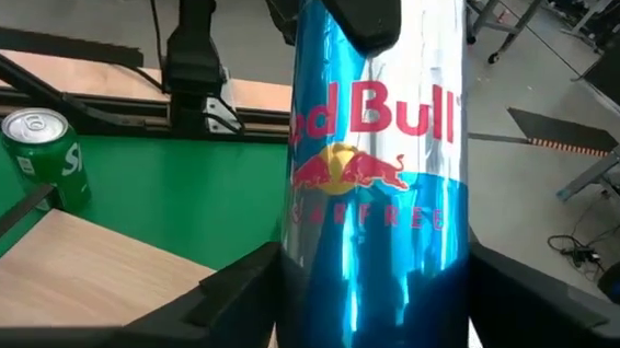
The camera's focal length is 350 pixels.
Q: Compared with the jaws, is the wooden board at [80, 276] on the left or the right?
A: That's left.
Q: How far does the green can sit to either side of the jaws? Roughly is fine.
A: Roughly 12 inches left.
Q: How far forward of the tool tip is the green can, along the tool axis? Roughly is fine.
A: 10 inches forward.
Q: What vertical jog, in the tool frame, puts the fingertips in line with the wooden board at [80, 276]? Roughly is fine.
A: Shift 4 inches down to line up.
